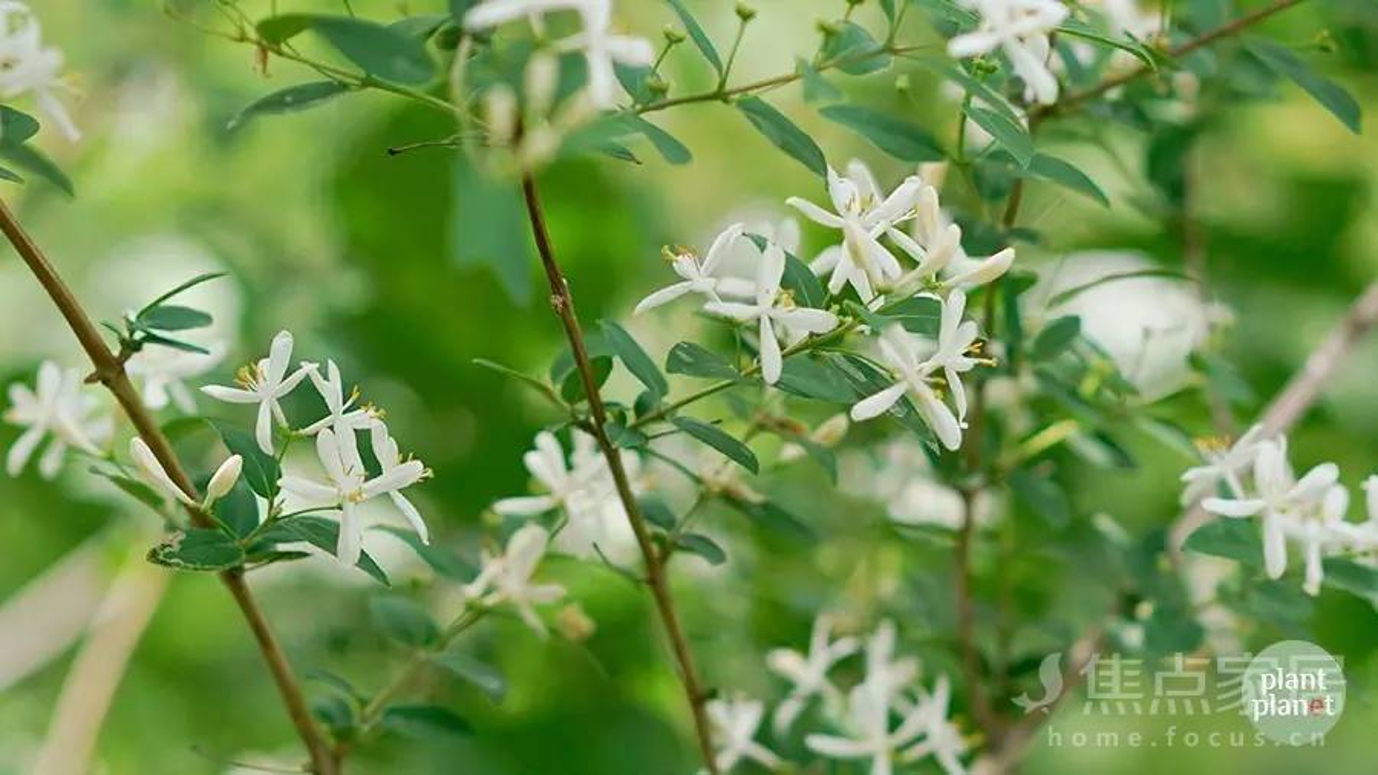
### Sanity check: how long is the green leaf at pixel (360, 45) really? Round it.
approximately 3 centimeters

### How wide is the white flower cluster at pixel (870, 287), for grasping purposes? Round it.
approximately 5 centimeters

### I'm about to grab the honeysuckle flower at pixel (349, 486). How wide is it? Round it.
approximately 2 centimeters

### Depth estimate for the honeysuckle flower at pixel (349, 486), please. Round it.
approximately 41 centimeters

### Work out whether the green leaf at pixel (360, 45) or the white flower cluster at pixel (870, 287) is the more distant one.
the white flower cluster

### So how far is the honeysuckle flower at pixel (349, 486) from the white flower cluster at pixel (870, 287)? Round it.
approximately 10 centimeters

